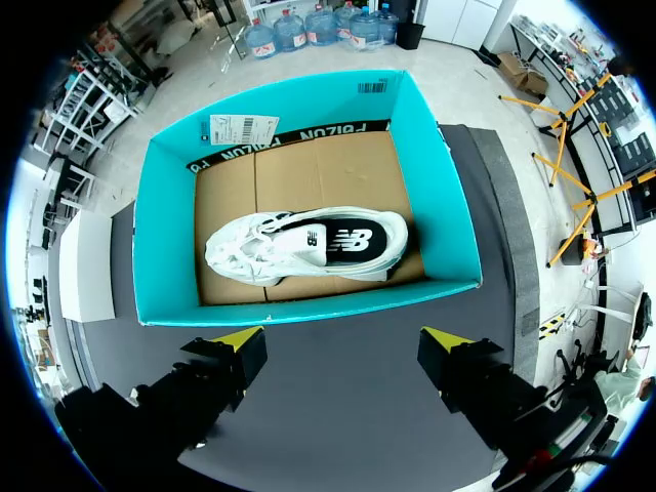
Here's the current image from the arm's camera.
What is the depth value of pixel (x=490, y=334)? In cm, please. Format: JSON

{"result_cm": 31.0}

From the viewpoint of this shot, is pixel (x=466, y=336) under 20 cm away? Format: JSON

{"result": false}

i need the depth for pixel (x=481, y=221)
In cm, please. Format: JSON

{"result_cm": 33.6}

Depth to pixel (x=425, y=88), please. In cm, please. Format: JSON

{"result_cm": 124.0}

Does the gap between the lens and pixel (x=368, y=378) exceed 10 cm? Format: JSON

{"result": true}

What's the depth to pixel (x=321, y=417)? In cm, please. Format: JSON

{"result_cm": 30.1}

